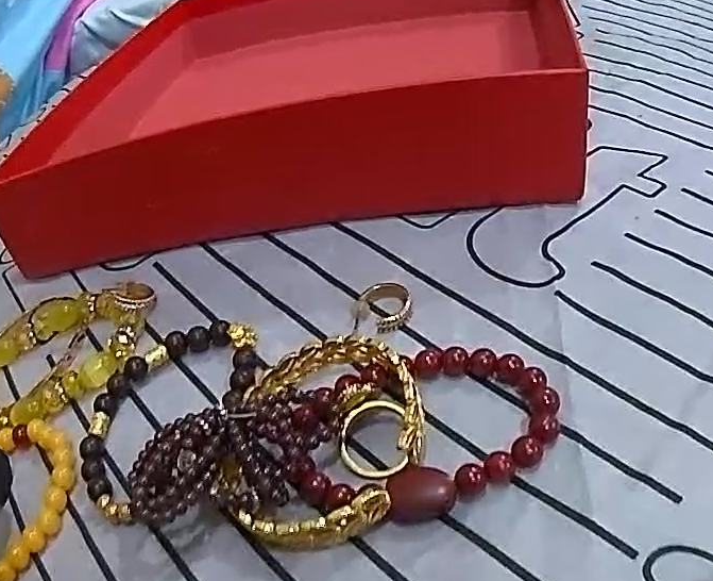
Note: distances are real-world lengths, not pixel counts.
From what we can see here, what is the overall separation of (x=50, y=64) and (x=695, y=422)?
635 mm

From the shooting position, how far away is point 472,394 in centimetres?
17.3

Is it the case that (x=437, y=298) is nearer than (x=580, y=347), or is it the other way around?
(x=580, y=347)

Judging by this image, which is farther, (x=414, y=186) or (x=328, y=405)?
(x=414, y=186)

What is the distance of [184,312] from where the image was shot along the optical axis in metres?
0.230

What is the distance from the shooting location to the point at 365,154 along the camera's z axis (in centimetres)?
22.1

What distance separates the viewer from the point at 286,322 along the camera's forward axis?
0.212 meters

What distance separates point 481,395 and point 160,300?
12.9 centimetres

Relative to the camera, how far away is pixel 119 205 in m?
0.245

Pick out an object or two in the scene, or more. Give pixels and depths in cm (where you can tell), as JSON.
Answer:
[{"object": "red bead bracelet", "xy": [530, 404]}, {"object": "yellow bead bracelet", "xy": [41, 521]}, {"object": "yellow stone bracelet", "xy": [10, 351]}, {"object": "empty red box", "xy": [286, 170], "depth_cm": 22.9}]

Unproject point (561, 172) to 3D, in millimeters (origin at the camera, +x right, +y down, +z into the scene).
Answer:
(67, -41, 215)

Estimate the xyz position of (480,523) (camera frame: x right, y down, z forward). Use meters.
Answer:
(0.028, 0.053, 0.143)

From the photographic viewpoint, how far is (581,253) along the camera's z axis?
0.204m

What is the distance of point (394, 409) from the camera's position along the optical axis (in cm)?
16.8

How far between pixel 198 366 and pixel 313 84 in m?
0.202

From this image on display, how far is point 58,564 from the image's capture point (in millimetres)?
165

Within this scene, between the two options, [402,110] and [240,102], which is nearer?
[402,110]

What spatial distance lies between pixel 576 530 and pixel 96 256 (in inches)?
8.56
